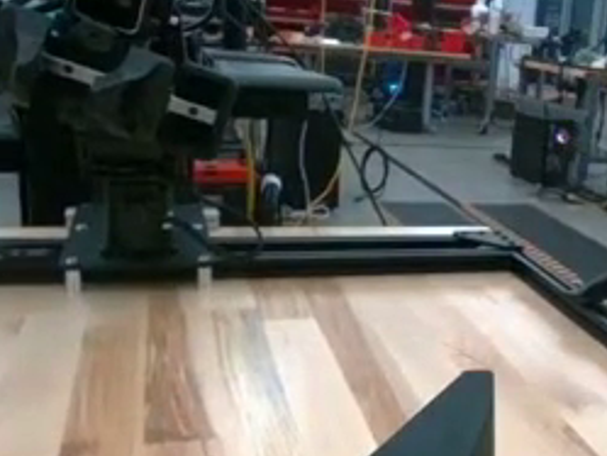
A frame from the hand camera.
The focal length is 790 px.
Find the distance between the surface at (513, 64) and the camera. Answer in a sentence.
It's about 5627 millimeters away.
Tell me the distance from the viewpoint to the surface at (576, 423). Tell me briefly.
Approximately 491 millimeters.
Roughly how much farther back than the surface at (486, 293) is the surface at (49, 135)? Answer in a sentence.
The surface at (49, 135) sits 345 millimeters further back.
